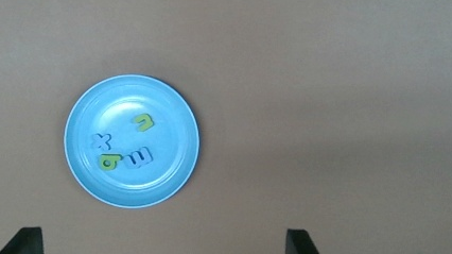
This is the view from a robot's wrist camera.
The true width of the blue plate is 7.9 inches.
